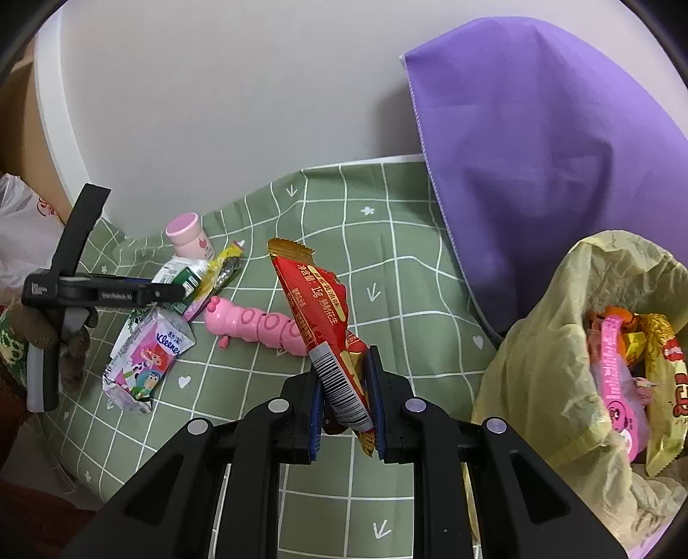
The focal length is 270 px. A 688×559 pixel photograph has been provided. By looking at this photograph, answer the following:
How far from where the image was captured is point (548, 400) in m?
0.087

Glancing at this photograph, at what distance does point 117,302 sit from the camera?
5.89 inches

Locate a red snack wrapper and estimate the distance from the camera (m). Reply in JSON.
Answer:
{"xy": [318, 301], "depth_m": 0.095}

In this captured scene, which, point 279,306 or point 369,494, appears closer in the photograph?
point 369,494

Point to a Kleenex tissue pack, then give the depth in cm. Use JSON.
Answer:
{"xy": [145, 357], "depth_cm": 19.0}

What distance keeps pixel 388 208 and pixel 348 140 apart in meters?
0.096

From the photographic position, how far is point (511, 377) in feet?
0.449

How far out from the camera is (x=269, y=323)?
220 millimetres

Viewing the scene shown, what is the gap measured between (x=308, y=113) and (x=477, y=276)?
25.0cm

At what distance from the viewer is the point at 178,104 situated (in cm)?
22.4

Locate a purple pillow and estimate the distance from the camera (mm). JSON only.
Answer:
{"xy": [537, 150], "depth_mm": 173}

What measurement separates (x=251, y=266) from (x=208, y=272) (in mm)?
56

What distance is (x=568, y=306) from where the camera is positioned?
0.097 metres

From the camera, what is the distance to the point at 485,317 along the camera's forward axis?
9.02 inches

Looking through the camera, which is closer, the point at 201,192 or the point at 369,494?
the point at 369,494

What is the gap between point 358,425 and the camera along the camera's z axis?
85 millimetres

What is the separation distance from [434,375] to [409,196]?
18.7 centimetres

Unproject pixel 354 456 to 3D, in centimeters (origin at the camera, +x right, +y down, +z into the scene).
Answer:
(0.8, 12.0, 16.4)

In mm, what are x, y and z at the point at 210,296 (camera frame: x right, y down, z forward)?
(-149, 8, 270)

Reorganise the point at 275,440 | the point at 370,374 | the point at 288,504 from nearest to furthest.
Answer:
the point at 275,440 < the point at 370,374 < the point at 288,504

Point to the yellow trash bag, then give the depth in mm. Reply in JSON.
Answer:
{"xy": [537, 344], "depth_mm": 114}
